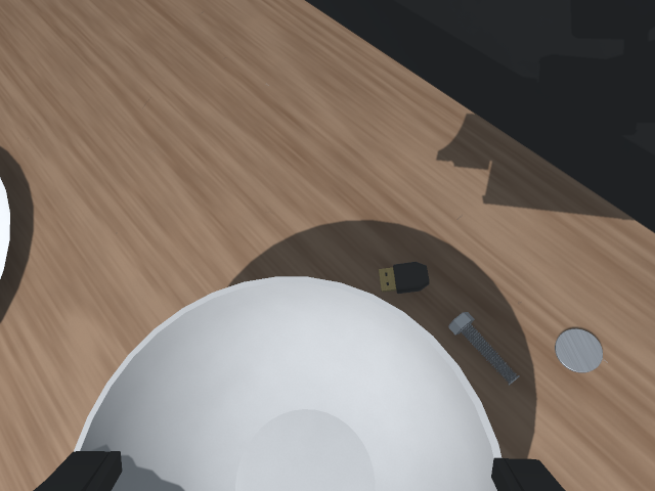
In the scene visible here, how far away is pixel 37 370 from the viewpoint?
12.20 inches

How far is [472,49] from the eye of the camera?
27.56 inches

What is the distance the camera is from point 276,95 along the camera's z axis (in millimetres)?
370

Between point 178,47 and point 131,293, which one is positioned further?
point 178,47

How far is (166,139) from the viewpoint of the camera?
0.37 m

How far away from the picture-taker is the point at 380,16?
0.82m

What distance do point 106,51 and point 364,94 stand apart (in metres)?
0.24

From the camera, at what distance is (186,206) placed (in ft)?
1.12

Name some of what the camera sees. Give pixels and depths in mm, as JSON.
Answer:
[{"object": "bolt", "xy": [481, 345], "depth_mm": 260}, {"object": "plug", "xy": [404, 277], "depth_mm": 283}, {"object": "coin", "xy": [578, 351], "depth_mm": 258}, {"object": "bowl", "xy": [292, 399], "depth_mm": 270}]

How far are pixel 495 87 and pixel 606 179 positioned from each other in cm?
20.7

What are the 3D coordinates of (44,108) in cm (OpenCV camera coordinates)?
(-24.3, -11.7, 40.8)

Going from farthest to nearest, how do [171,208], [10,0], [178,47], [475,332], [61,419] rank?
1. [10,0]
2. [178,47]
3. [171,208]
4. [61,419]
5. [475,332]

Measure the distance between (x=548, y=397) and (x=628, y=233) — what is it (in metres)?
0.11

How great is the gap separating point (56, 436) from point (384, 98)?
0.31 meters

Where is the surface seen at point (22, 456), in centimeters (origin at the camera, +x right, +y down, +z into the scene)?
(-18.5, 12.8, 28.9)

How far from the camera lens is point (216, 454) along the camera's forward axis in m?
0.26

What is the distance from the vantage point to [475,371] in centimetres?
26.4

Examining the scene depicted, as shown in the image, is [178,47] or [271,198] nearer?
[271,198]
